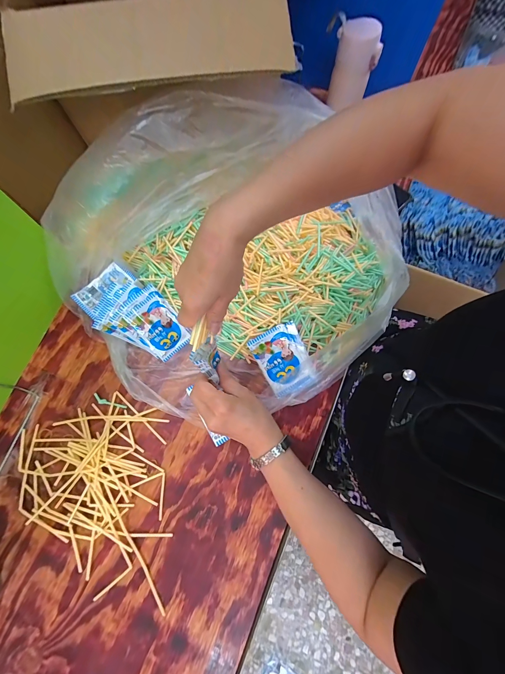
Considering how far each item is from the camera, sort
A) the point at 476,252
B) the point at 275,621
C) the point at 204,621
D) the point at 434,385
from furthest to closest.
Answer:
the point at 275,621, the point at 476,252, the point at 204,621, the point at 434,385

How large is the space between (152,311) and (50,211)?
0.217 m

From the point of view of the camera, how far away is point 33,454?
45.7cm

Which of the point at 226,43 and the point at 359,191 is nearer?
the point at 359,191

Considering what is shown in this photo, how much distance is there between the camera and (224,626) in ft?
1.281

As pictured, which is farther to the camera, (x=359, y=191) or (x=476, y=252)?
(x=476, y=252)

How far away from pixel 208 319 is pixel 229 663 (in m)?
0.467

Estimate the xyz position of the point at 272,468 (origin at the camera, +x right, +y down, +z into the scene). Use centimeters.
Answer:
(2.4, 15.7, 33.6)

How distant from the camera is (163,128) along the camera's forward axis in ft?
1.307

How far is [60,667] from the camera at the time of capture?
0.380m

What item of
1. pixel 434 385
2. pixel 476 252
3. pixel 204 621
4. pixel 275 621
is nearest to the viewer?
pixel 434 385

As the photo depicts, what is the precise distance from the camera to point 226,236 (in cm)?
24.0

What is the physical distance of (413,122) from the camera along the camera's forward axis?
0.208m

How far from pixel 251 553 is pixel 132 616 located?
0.182 meters

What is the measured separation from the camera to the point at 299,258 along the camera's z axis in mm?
477

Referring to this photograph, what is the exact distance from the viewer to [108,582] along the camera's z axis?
40.4 cm

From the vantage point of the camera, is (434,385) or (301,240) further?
(301,240)

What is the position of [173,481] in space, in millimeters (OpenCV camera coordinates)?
(-125, 227, 442)

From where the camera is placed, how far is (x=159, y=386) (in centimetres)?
48.3

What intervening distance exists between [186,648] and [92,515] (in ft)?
0.732

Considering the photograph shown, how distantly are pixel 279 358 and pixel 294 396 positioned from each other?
0.069 m

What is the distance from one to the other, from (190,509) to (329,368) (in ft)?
1.005

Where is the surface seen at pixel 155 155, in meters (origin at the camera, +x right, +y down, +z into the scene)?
(-0.142, -0.267, 0.412)
